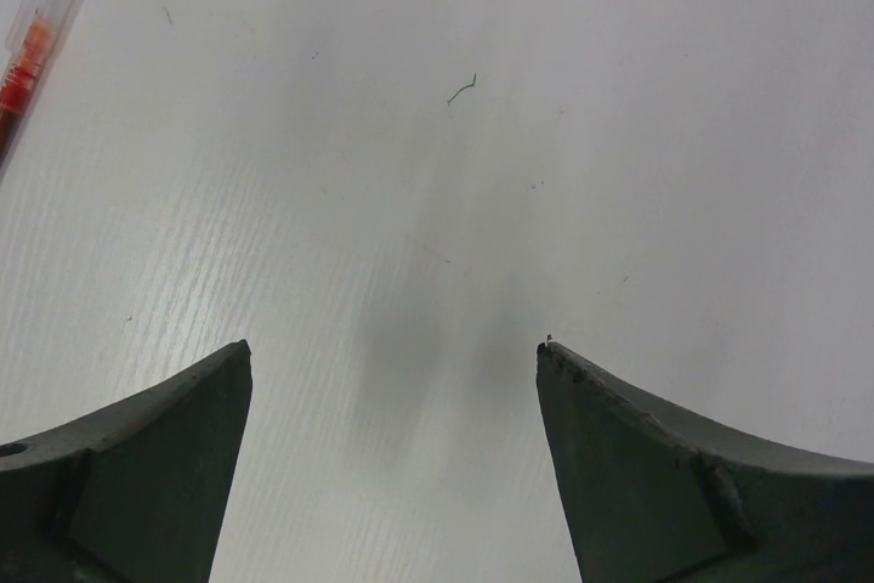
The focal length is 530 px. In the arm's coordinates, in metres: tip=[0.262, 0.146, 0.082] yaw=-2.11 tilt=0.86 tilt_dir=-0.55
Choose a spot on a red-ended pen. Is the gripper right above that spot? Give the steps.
Red-ended pen: pixel (9, 106)
Spot straight below the gripper: (392, 327)
Offset right in the image ≈ -0.156 m
Offset up in the image ≈ 0.092 m
Image right, in the arm's axes = (cos(yaw), sin(yaw)) = (cos(-2.11), sin(-2.11)) = (-0.513, -0.858)
Image up, in the arm's axes = (-sin(yaw), cos(yaw)) = (0.858, -0.513)
Move = offset right × image right + offset up × image up = -0.156 × (-0.513, -0.858) + 0.092 × (0.858, -0.513) = (0.159, 0.087) m
Goal = tip + move = (0.262, 0.146) + (0.159, 0.087) = (0.421, 0.233) m
Distance to move = √(0.159² + 0.087²) = 0.181 m
Lined up (within 0.02 m)? 0.181 ≥ 0.02, so no
